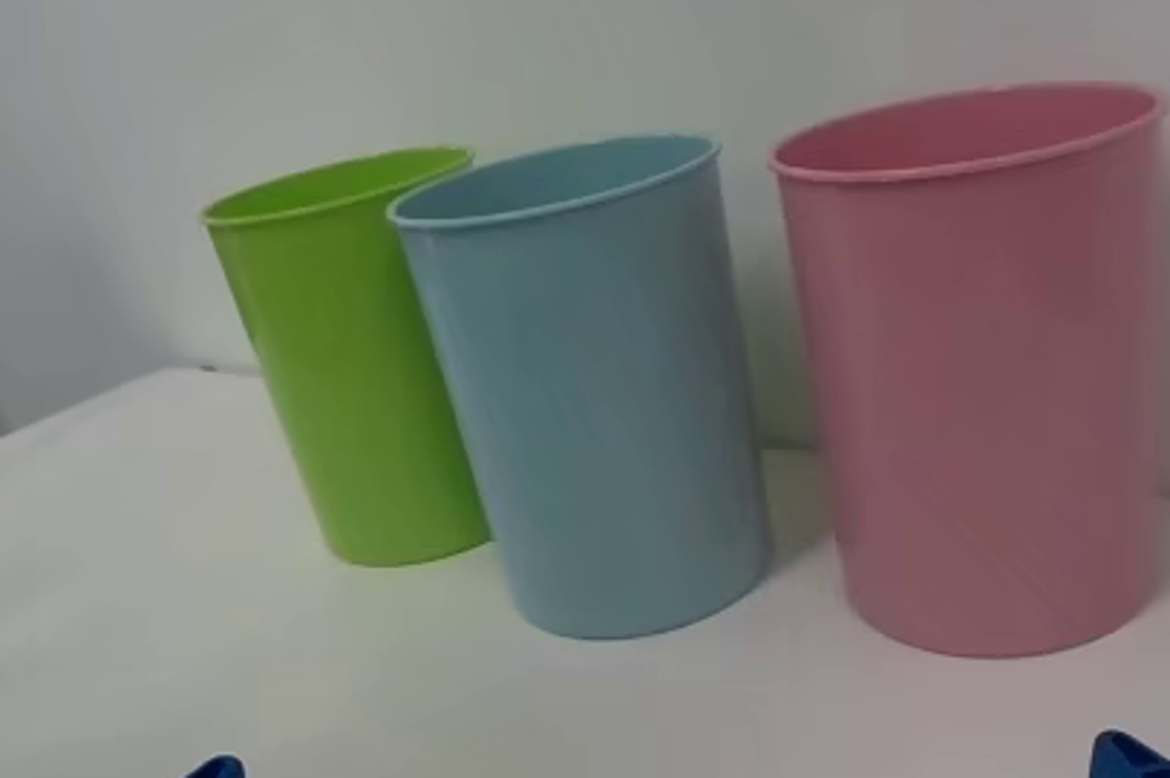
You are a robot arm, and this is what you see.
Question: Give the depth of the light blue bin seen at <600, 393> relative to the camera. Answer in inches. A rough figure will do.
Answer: The depth is 21 inches.

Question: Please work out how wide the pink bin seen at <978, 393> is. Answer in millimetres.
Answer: It measures about 146 millimetres.

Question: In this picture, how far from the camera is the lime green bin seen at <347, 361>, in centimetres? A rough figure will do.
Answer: The lime green bin seen at <347, 361> sits about 64 centimetres away.

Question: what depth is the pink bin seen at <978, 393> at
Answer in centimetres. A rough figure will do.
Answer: It's 46 centimetres away.

